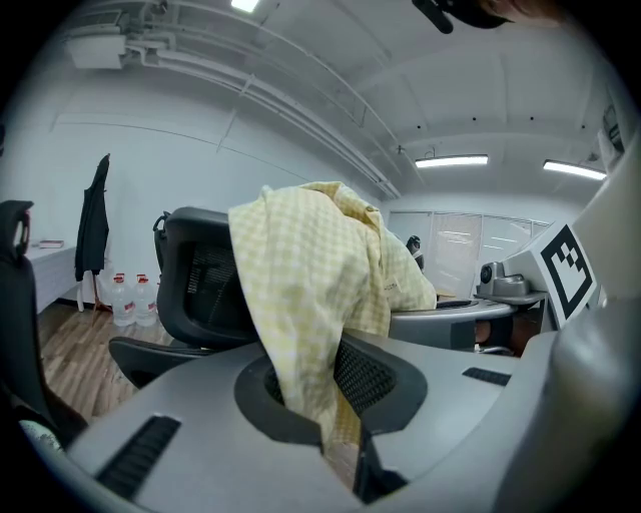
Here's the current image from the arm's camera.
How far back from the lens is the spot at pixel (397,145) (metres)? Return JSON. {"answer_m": 2.50}
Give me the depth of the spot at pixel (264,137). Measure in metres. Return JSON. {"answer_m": 1.68}
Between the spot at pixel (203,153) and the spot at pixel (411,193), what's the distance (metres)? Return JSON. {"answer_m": 3.96}
